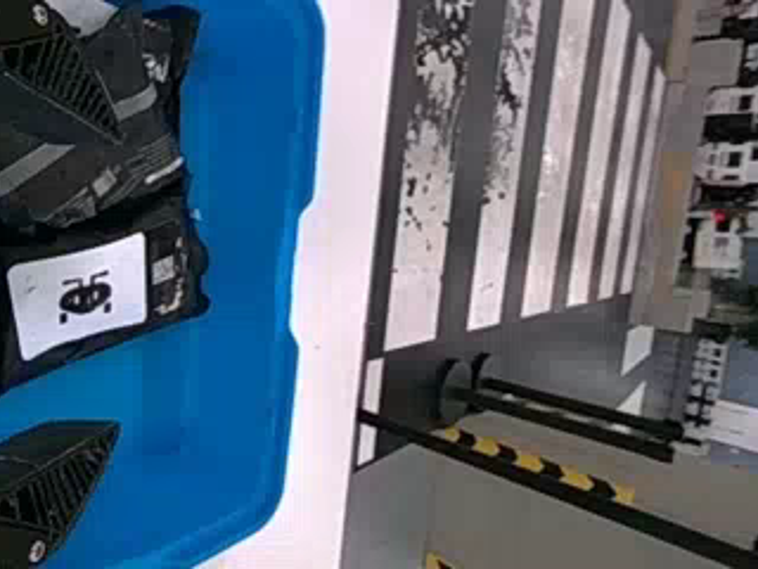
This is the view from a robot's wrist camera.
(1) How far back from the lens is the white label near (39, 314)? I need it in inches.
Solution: I'd estimate 9.1 in.
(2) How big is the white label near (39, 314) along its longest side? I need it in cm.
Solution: Somewhere around 6.2 cm.
